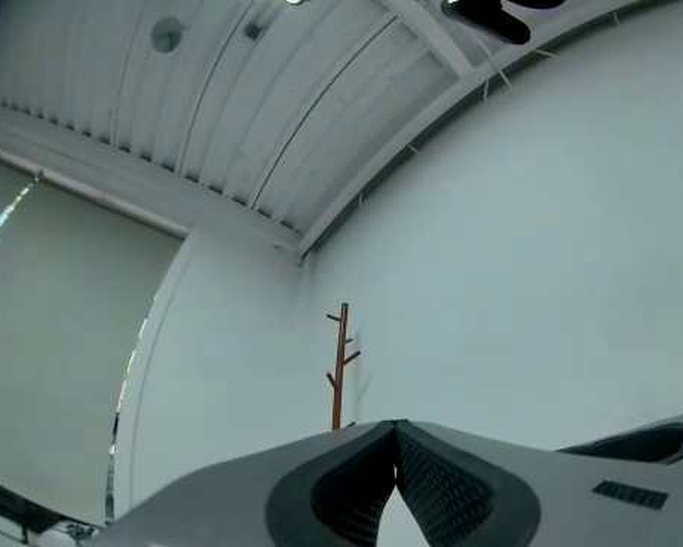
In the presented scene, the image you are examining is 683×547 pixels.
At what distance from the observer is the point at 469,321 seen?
684mm

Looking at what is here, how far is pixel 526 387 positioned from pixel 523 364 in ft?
0.219

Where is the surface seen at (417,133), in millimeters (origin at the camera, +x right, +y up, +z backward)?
(483, 999, -1411)

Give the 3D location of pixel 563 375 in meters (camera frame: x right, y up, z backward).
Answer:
(0.569, -0.251, -0.363)

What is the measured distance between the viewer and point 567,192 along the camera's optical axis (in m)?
0.536

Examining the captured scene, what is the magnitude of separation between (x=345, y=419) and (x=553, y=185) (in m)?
1.396

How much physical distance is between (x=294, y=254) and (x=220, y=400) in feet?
5.006

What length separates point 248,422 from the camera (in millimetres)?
1341

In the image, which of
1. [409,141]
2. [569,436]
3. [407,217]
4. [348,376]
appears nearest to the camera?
[569,436]

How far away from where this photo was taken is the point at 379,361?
97.3 centimetres

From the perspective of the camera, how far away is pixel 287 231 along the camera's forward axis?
2.416 metres

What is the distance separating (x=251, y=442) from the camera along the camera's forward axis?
1266 millimetres

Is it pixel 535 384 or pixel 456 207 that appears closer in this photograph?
pixel 535 384

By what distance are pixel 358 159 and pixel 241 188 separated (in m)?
1.115

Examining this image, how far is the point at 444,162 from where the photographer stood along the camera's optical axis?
1221 millimetres

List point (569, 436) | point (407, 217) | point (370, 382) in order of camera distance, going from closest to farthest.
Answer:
point (569, 436), point (370, 382), point (407, 217)

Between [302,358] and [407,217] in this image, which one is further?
[302,358]

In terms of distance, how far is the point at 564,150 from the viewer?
0.590m

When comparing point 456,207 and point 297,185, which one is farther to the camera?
point 297,185

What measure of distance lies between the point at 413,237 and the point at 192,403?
5.617 ft

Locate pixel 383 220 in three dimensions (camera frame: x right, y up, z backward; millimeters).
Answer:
(276, 361, -1500)

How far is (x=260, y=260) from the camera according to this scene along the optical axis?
7.047ft

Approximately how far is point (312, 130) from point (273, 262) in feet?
3.961
